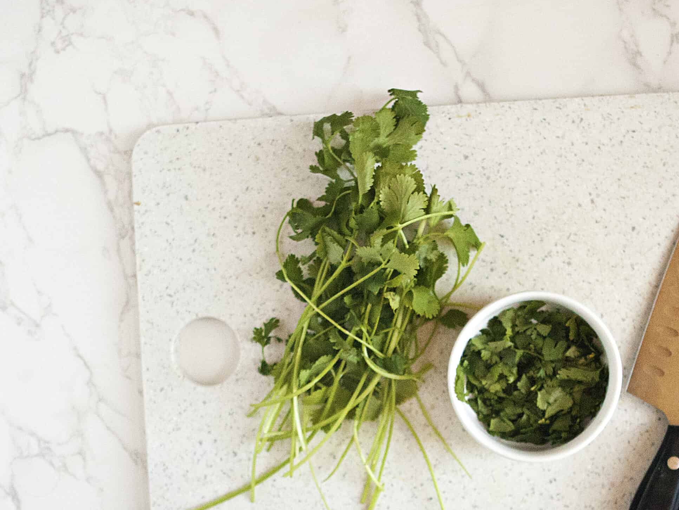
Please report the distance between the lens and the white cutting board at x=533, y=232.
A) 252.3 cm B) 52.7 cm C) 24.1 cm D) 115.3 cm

B

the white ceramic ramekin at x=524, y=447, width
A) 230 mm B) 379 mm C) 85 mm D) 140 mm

C

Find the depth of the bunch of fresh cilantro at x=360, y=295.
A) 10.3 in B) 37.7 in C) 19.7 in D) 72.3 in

C

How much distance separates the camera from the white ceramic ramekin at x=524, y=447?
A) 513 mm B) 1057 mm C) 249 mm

A

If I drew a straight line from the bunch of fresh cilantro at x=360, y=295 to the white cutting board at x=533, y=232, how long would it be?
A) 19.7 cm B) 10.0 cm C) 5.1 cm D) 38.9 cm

B

